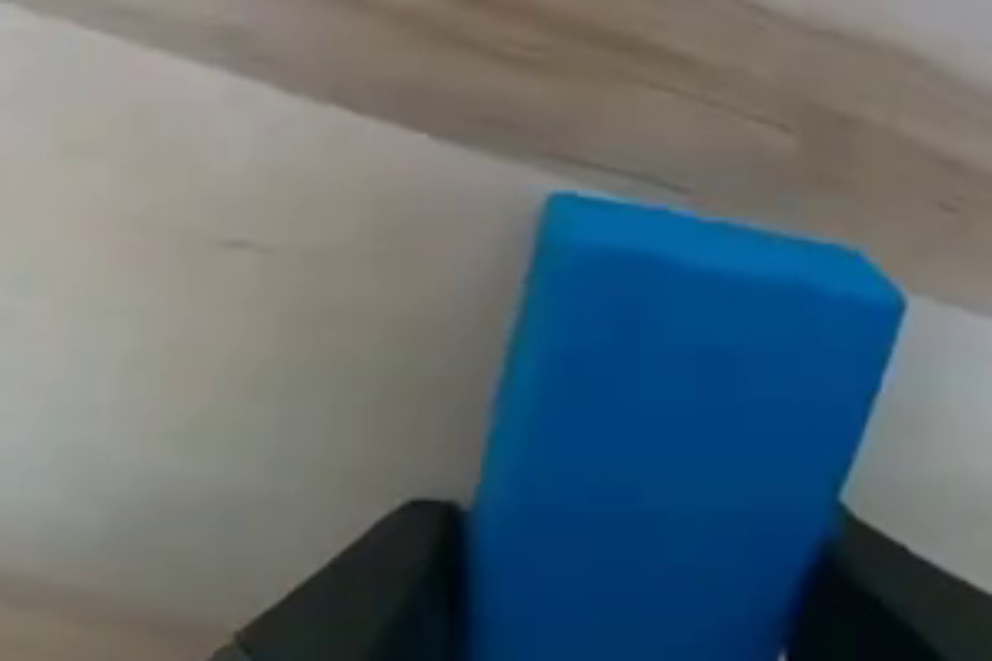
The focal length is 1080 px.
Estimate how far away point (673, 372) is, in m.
0.079
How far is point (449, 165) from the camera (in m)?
0.081
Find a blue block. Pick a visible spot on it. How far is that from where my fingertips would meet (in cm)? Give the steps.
Where the fingertips would meet: at (599, 557), depth ≈ 10.9 cm
Blue block: at (666, 515), depth ≈ 8.4 cm
Ahead = object depth - fingertip depth = 8.4 - 10.9 = -2.5 cm
Right of the fingertips ≈ 0.3 cm
Down from the fingertips ≈ -0.7 cm
Distance = sqrt(ahead^2 + right^2 + down^2) = sqrt((-2.5)^2 + 0.3^2 + (-0.7)^2) = 2.6 cm
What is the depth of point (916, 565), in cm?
8.7
